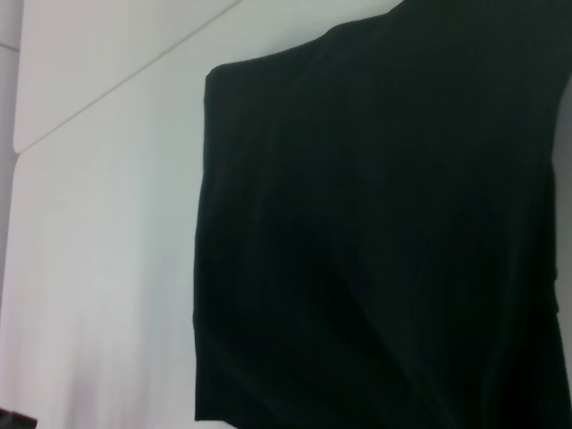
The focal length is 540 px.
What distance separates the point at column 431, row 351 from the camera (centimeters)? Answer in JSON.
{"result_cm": 27.1}
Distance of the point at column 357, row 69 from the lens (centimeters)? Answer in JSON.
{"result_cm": 33.4}
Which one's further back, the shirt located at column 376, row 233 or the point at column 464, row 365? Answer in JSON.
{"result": "shirt located at column 376, row 233"}
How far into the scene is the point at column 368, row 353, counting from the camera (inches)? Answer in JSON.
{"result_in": 11.8}
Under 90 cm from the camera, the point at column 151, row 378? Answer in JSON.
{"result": true}
